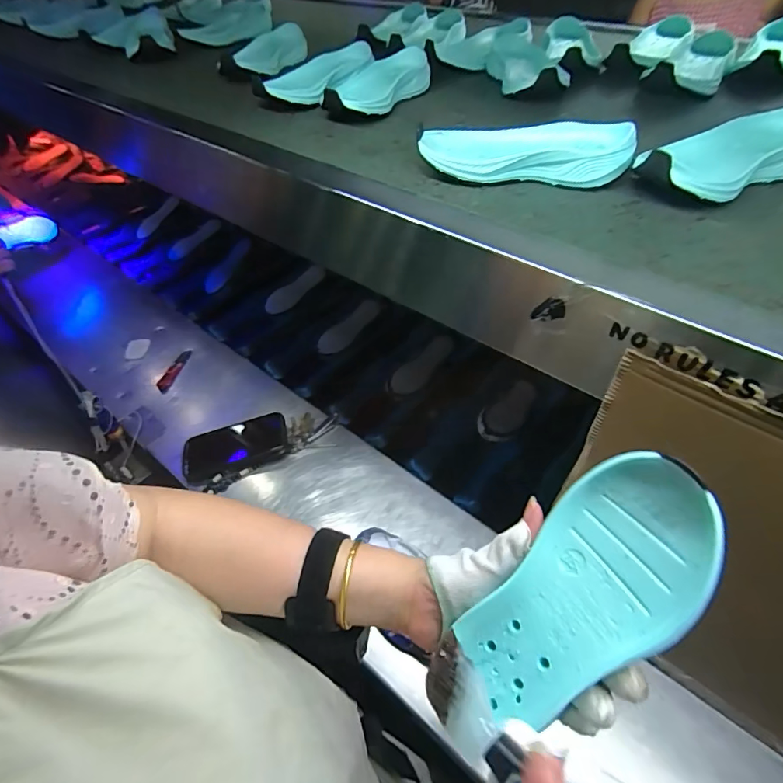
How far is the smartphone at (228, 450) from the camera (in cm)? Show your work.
Opposite edges: (181, 467), (287, 431)
True span across the view ≈ 18.1 cm
Span in pixels = √((287 − 181)² + (467 − 431)²) = 112 px
Focal length ≈ 440 px
Depth = focal length × true span / span in pixels = 440 × 18.1 / 112 = 71.1 cm
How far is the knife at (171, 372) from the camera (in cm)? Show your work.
Opposite edges: (191, 350), (159, 391)
True span across the view ≈ 10.2 cm
Span in pixels = √((191 − 159)² + (391 − 350)²) = 52 px
Depth = focal length × true span / span in pixels = 440 × 10.2 / 52 = 86.3 cm
